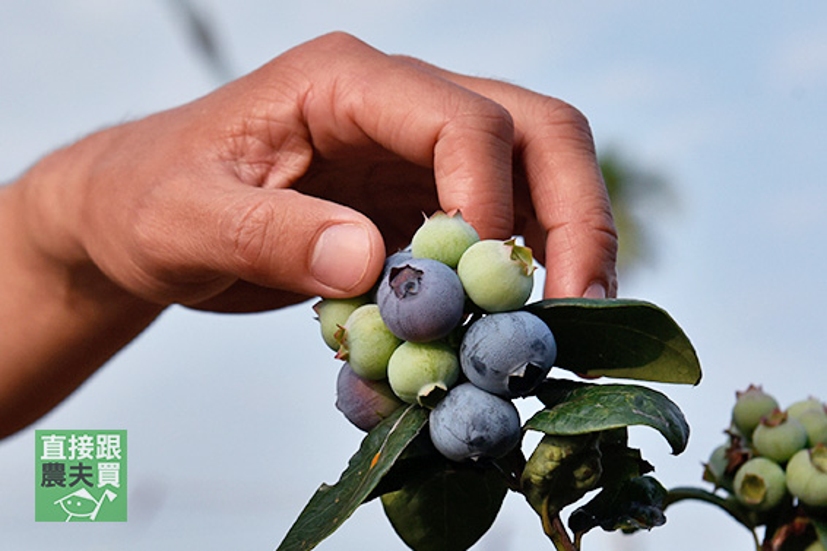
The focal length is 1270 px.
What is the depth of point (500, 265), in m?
0.232
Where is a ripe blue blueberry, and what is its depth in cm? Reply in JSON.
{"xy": [507, 352], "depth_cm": 22.6}
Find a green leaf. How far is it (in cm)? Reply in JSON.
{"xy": [620, 339], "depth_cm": 24.1}
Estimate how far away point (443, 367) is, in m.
0.235
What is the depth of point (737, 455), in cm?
28.7
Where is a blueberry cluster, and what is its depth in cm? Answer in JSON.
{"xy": [443, 338], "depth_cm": 24.2}
